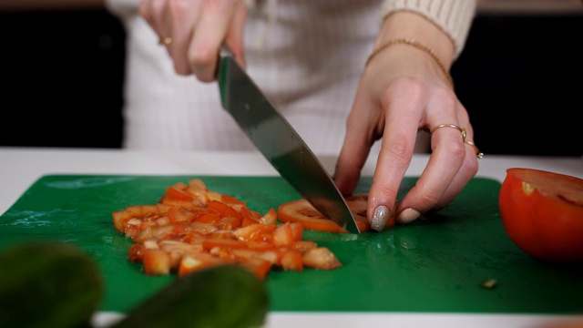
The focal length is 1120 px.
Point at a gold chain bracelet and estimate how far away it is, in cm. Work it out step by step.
Position in the image: (417, 46)
Endpoints: (379, 46), (453, 78)
Span in pixels = √((453 - 379)² + (78 - 46)²) = 81 px
Actual span ≈ 5.9 cm
Depth = focal length × actual span / span in pixels = 1120 × 5.9 / 81 = 81.6 cm
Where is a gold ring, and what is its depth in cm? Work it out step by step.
Position in the image: (452, 126)
Endpoints: (434, 128), (466, 133)
Span in pixels = √((466 - 434)² + (133 - 128)²) = 32 px
Actual span ≈ 2.2 cm
Depth = focal length × actual span / span in pixels = 1120 × 2.2 / 32 = 77.0 cm
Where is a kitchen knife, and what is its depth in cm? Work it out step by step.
Position in the image: (279, 142)
Endpoints: (219, 62), (353, 231)
Span in pixels = √((353 - 219)² + (231 - 62)²) = 216 px
Actual span ≈ 14.9 cm
Depth = focal length × actual span / span in pixels = 1120 × 14.9 / 216 = 77.3 cm
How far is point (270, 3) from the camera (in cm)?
95.9
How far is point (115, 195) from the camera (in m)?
0.811
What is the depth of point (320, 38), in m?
1.006
